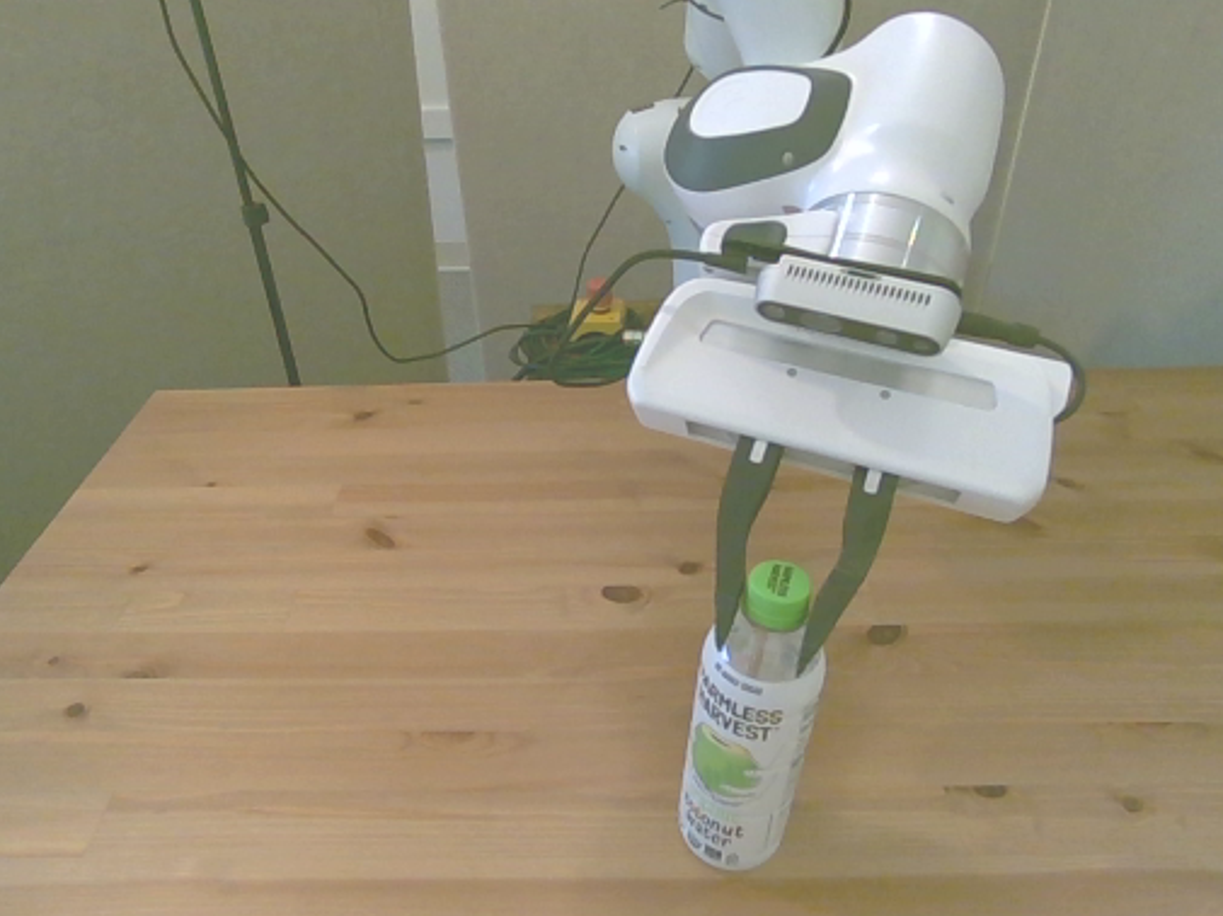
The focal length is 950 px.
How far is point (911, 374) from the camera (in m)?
0.451
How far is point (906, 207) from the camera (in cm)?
45.1
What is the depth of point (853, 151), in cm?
47.8
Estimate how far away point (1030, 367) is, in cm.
43.7
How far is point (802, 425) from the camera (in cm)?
45.0
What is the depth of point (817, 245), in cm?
45.8
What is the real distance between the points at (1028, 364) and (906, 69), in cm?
16.4
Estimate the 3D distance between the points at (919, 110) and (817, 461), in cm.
18.0
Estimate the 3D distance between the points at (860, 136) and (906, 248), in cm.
7.2
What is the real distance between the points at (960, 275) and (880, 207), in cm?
5.2
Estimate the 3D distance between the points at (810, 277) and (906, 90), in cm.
11.1
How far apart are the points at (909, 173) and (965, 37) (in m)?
0.087
